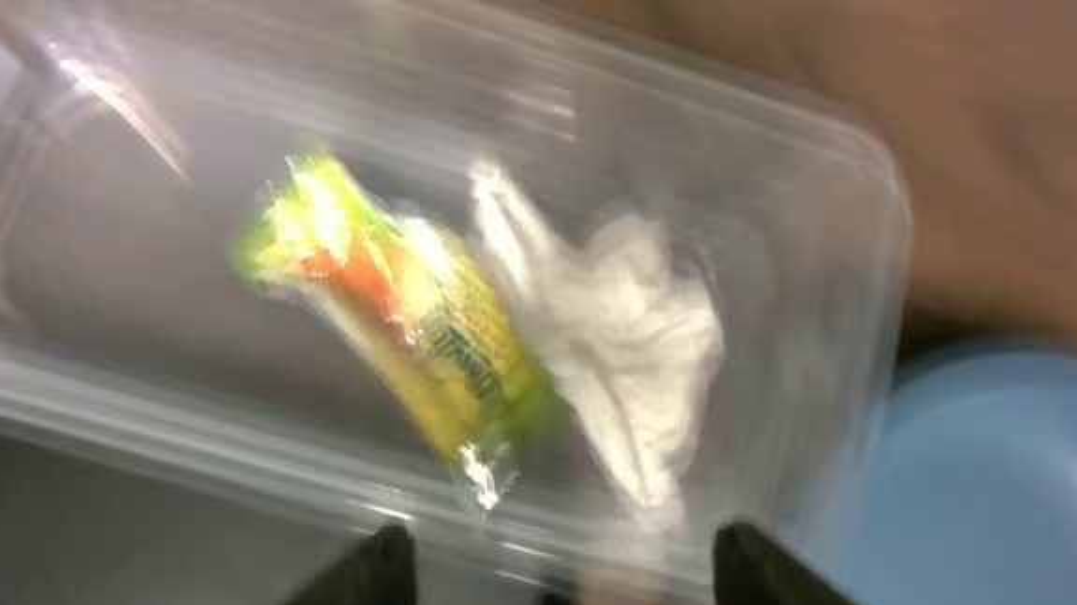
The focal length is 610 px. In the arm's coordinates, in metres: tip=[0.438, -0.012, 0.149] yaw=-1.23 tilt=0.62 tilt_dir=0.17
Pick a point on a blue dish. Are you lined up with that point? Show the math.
Blue dish: at (997, 560)
Spot straight below the gripper: (509, 480)
Gap right in the image ≈ 0.213 m
Gap up in the image ≈ -0.035 m
Image right, in the arm's axes = (cos(yaw), sin(yaw)) = (cos(-1.23), sin(-1.23)) = (0.334, -0.942)
Image up, in the arm's axes = (-sin(yaw), cos(yaw)) = (0.942, 0.334)
Move = gap right × image right + gap up × image up = 0.213 × (0.334, -0.942) + (-0.035) × (0.942, 0.334) = (0.038, -0.212) m
Goal = tip + move = (0.438, -0.012) + (0.038, -0.212) = (0.476, -0.224) m
Distance to move = √(0.038² + (-0.212)²) = 0.215 m
Lined up (within 0.02 m)? 0.215 ≥ 0.02, so no
